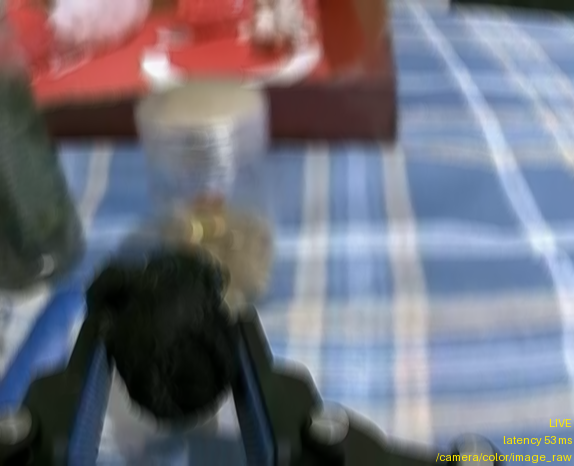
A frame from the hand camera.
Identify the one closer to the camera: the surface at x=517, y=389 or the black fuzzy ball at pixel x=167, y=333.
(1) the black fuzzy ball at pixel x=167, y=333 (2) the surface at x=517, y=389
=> (1)
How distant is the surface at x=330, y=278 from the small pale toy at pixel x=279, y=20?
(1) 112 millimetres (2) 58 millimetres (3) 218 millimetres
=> (3)
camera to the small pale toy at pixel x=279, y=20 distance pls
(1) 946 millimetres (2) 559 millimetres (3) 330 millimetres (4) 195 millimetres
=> (3)
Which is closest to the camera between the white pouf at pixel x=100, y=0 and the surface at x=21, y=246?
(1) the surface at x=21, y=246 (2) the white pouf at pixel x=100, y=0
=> (1)
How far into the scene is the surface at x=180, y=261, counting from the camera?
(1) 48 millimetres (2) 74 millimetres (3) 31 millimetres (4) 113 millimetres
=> (4)
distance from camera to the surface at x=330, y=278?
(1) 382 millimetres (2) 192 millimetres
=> (2)
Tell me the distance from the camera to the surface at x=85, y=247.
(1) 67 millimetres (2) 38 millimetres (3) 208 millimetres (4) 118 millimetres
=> (3)
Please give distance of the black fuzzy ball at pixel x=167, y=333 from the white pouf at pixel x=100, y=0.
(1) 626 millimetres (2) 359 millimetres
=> (2)
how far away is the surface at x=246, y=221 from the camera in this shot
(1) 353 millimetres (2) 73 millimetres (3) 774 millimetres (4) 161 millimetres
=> (4)
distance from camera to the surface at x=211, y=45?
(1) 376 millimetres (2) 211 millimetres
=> (1)
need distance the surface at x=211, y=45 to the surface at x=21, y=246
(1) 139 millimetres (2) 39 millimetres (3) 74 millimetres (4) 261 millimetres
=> (4)
